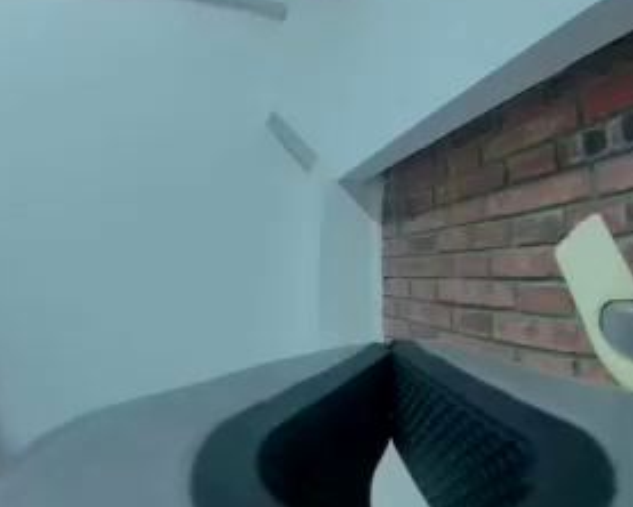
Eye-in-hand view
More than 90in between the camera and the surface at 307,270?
No.
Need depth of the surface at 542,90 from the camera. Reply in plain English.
Estimated at 18.6in.
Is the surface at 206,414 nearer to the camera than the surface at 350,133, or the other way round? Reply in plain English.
The surface at 206,414 is closer to the camera.
